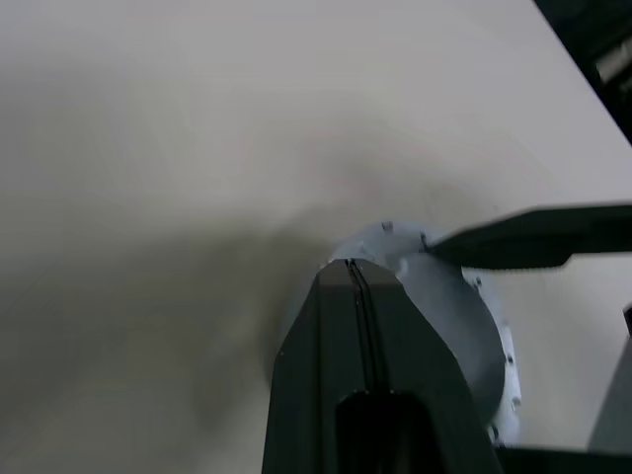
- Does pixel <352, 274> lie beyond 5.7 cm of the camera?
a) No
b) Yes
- b) Yes
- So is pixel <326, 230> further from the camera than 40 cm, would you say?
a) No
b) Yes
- a) No
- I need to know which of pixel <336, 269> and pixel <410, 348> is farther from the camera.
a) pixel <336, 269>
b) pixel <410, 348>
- a) pixel <336, 269>
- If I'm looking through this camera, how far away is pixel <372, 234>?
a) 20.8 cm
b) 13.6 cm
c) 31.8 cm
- b) 13.6 cm
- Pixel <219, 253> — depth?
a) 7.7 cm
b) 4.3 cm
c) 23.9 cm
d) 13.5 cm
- d) 13.5 cm
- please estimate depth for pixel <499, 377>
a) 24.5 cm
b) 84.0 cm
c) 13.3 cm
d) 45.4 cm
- c) 13.3 cm
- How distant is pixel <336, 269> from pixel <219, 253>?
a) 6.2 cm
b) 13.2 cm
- a) 6.2 cm
